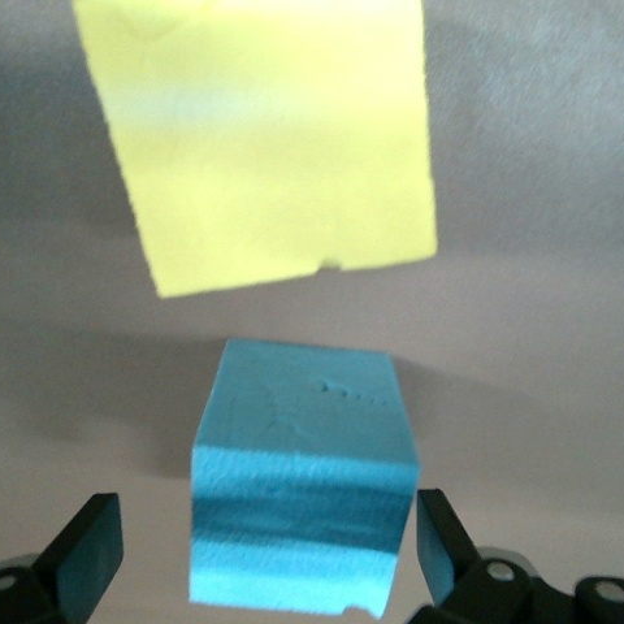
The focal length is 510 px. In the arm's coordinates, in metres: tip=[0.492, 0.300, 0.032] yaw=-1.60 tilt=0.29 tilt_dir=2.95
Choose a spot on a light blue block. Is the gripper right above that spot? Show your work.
Light blue block: pixel (304, 480)
Going straight down, the gripper lands at: (270, 497)
Offset right in the picture ≈ 0.012 m
Offset up in the picture ≈ 0.025 m
Picture right, in the arm's axes = (cos(yaw), sin(yaw)) = (cos(-1.60), sin(-1.60)) = (-0.029, -1.000)
Picture up, in the arm's axes = (-sin(yaw), cos(yaw)) = (1.000, -0.029)
Move = offset right × picture right + offset up × picture up = 0.012 × (-0.029, -1.000) + 0.025 × (1.000, -0.029) = (0.025, -0.013) m
New position = tip + move = (0.492, 0.300) + (0.025, -0.013) = (0.517, 0.287) m
Distance to move = √(0.025² + (-0.013)²) = 0.028 m
Lined up (within 0.02 m)? 0.028 ≥ 0.02, so no
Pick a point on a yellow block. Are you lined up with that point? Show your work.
Yellow block: pixel (274, 143)
Going straight down, the gripper lands at: (270, 497)
Offset right in the picture ≈ 0.002 m
Offset up in the picture ≈ 0.107 m
Picture right, in the arm's axes = (cos(yaw), sin(yaw)) = (cos(-1.60), sin(-1.60)) = (-0.029, -1.000)
Picture up, in the arm's axes = (-sin(yaw), cos(yaw)) = (1.000, -0.029)
Move = offset right × picture right + offset up × picture up = 0.002 × (-0.029, -1.000) + 0.107 × (1.000, -0.029) = (0.107, -0.005) m
New position = tip + move = (0.492, 0.300) + (0.107, -0.005) = (0.599, 0.295) m
Distance to move = √(0.107² + (-0.005)²) = 0.107 m
Lined up (within 0.02 m)? 0.107 ≥ 0.02, so no
